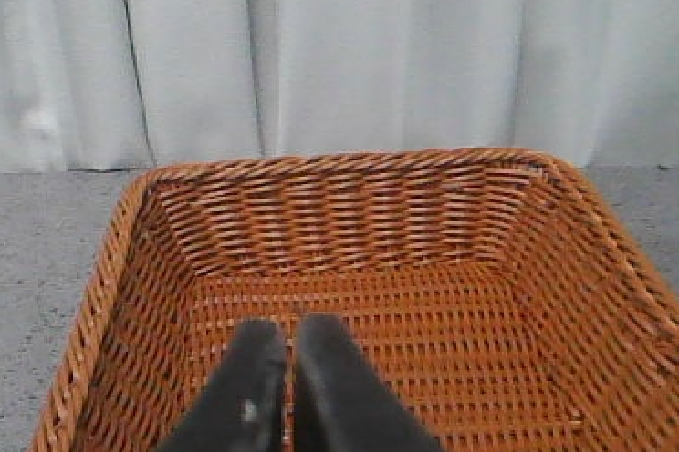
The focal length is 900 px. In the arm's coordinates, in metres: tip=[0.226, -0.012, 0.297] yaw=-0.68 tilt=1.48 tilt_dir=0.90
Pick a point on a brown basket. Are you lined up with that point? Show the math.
Brown basket: pixel (497, 296)
Where the gripper would land if lowered vertically: below the image
Error right in the image ~ 0.117 m
Error up in the image ~ 0.303 m
Image right, in the arm's axes = (cos(yaw), sin(yaw)) = (cos(-0.68), sin(-0.68)) = (0.778, -0.629)
Image up, in the arm's axes = (-sin(yaw), cos(yaw)) = (0.629, 0.778)
Move = error right * image right + error up * image up = 0.117 * (0.778, -0.629) + 0.303 * (0.629, 0.778) = (0.282, 0.162) m
New position = tip + move = (0.226, -0.012) + (0.282, 0.162) = (0.508, 0.150) m
Distance to move = sqrt(0.282**2 + 0.162**2) = 0.325 m
Lined up (within 0.02 m)? 0.325 >= 0.02, so no
